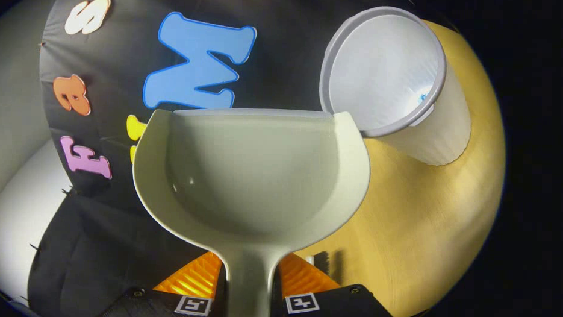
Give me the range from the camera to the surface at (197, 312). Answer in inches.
1.9
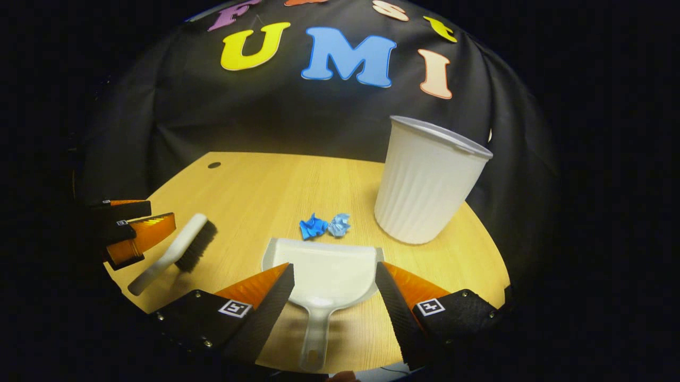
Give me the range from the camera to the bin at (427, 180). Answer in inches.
7.9
